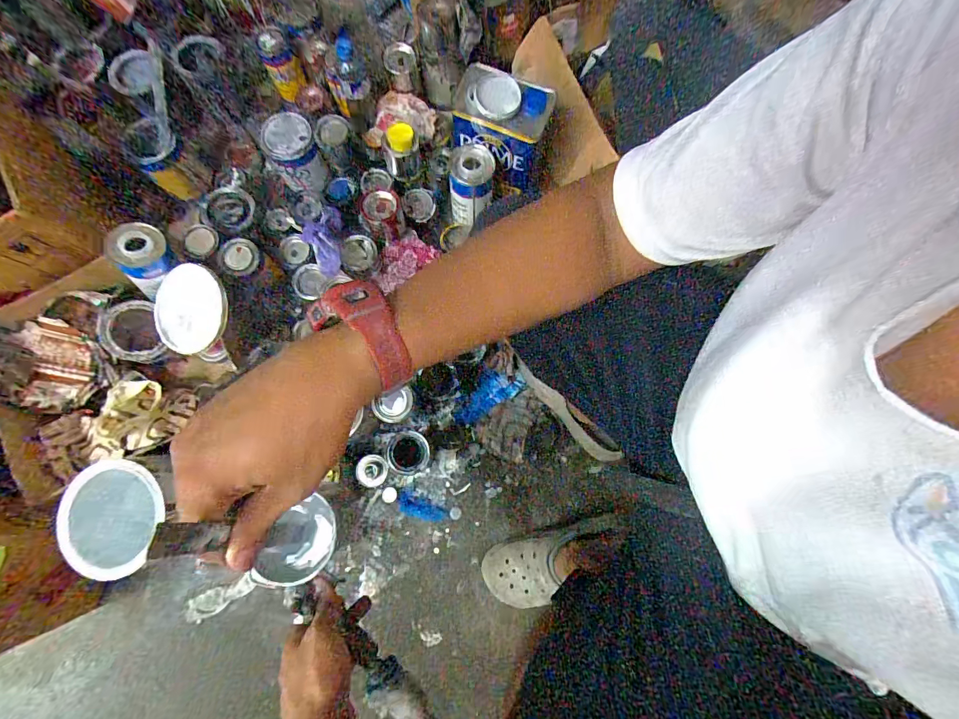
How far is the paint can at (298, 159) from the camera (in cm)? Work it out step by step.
Edges: (282, 111), (316, 195)
Real size ≈ 18.5 cm
Size in the image = √((316 - 282)² + (195 - 111)²) = 91 px
Focal length ≈ 410 px
Distance from the camera = focal length × real size / size in the image = 410 × 18.5 / 91 = 83.4 cm
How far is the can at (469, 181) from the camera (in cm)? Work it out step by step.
Edges: (475, 144), (466, 227)
Real size ≈ 16.0 cm
Size in the image = √((475 - 466)² + (227 - 144)²) = 83 px
Distance from the camera = focal length × real size / size in the image = 410 × 16.0 / 83 = 79.0 cm
